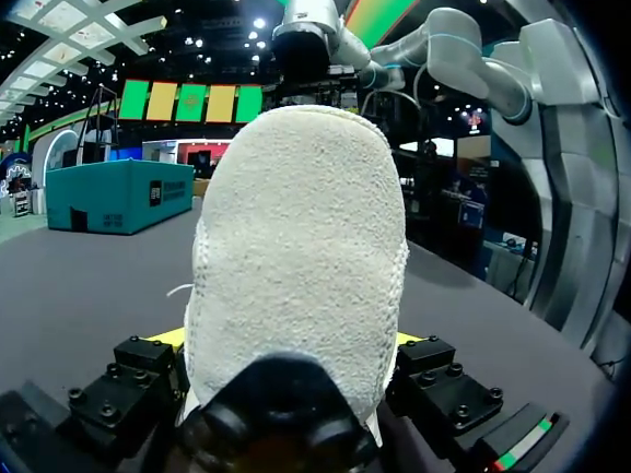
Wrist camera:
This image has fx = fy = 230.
greater camera distance (point (177, 61), point (140, 247)): Point (177, 61)
greater camera distance (point (234, 111), point (388, 98)): Point (234, 111)
greater camera distance (point (142, 282), point (282, 198)): Point (142, 282)
distance from camera to point (209, 115): 425 cm
